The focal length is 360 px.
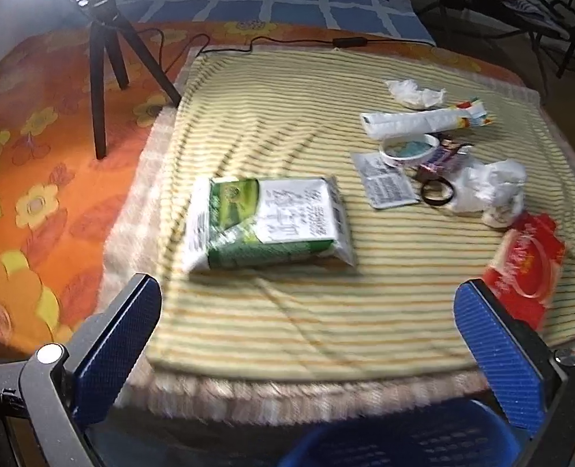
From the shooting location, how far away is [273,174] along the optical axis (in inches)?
14.59

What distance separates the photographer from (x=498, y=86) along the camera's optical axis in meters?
0.54

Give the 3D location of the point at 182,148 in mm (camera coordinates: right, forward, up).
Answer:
(-121, 386, 94)

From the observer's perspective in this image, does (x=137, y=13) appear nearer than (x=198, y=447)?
No

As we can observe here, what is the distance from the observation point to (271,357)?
27.1cm

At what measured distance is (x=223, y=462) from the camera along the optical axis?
0.47 m

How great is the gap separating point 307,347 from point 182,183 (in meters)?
0.21

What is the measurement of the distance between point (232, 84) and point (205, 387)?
38.8 cm

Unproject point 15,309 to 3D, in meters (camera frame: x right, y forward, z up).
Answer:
(-0.270, 0.274, -0.088)

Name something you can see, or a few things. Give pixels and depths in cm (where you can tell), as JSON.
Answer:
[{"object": "tripod", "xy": [97, 88], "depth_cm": 34.3}, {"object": "tissue", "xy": [415, 93], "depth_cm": 43.7}, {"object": "striped cloth", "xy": [280, 322], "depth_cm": 28.7}, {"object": "black ring", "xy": [437, 193]}, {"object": "crumpled white bag", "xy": [491, 187], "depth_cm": 32.3}, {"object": "red box", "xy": [525, 268], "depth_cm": 30.2}]

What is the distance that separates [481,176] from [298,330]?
24.9 centimetres

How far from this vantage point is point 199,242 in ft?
0.97

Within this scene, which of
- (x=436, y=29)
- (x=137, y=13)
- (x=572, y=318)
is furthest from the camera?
(x=436, y=29)

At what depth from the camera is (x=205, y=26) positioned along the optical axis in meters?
0.60

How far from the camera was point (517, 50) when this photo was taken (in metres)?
1.49

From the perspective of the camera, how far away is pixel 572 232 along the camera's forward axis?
0.36 meters

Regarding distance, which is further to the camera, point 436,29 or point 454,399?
point 436,29

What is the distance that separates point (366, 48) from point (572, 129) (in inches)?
46.19
